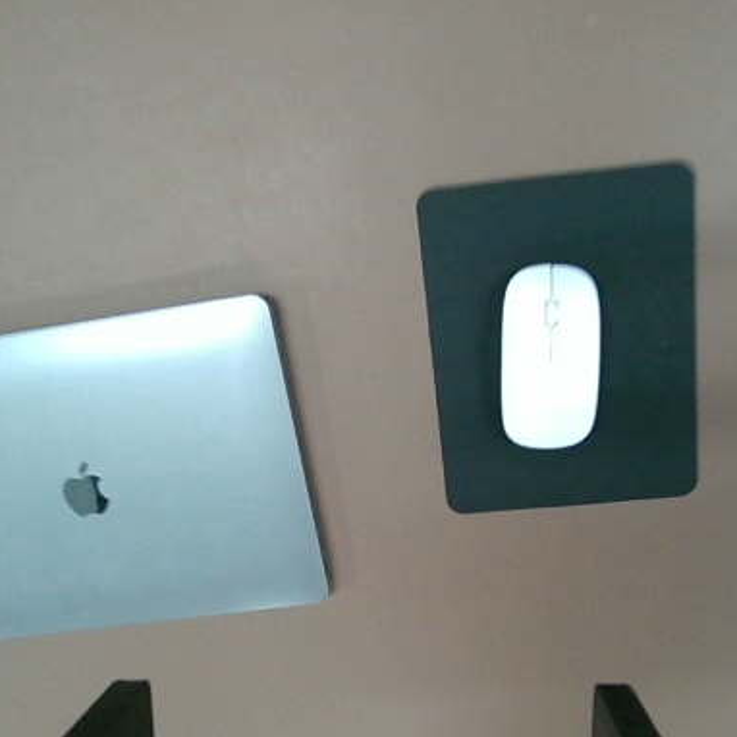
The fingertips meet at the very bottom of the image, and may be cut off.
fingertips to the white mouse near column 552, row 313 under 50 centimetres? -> yes
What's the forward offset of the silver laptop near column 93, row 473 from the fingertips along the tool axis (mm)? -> The approach depth from the fingertips to the silver laptop near column 93, row 473 is about 336 millimetres.
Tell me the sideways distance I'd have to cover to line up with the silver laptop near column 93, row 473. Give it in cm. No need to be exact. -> The left/right gap between the gripper fingers and the silver laptop near column 93, row 473 measures 21 centimetres to the left.
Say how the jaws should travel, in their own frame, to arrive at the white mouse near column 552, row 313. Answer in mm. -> The hand-frame displacement from the fingertips to the white mouse near column 552, row 313 is 88 millimetres to the right, 111 millimetres up and 283 millimetres forward.
